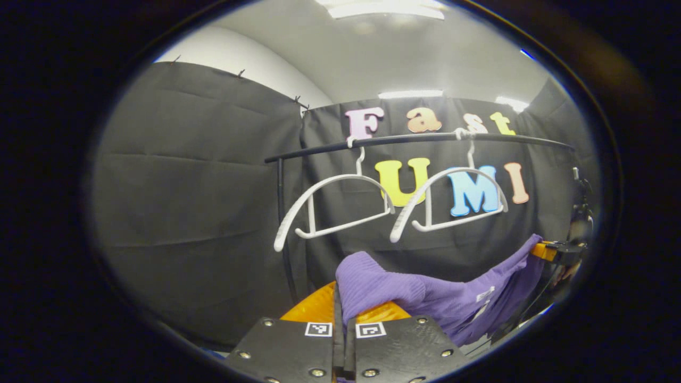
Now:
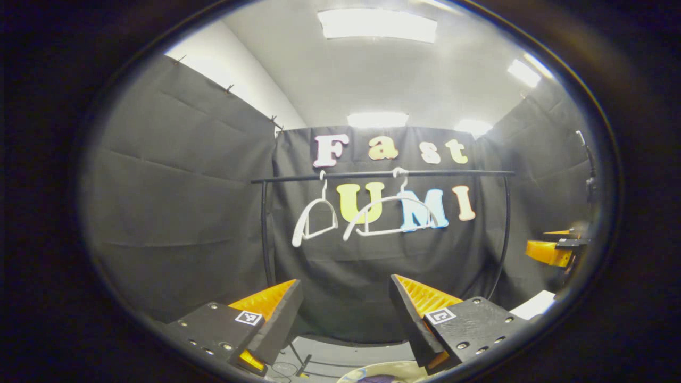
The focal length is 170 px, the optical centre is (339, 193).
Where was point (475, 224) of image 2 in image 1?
[528, 208]
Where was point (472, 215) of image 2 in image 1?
[526, 197]
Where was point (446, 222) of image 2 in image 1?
[500, 205]
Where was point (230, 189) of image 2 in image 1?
[252, 174]
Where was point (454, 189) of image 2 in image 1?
[507, 167]
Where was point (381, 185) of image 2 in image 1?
[426, 160]
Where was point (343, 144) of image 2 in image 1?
[378, 118]
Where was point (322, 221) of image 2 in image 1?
[360, 205]
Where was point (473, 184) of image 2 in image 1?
[524, 162]
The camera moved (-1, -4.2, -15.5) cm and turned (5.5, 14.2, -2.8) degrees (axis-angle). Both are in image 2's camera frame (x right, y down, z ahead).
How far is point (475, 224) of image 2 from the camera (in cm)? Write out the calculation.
Same point in image 1: (528, 208)
Lens distortion: too large to triangulate
Depth: about 96.3 cm
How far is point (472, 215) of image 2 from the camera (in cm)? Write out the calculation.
Same point in image 1: (526, 197)
Lens distortion: too large to triangulate
Depth: about 98.5 cm
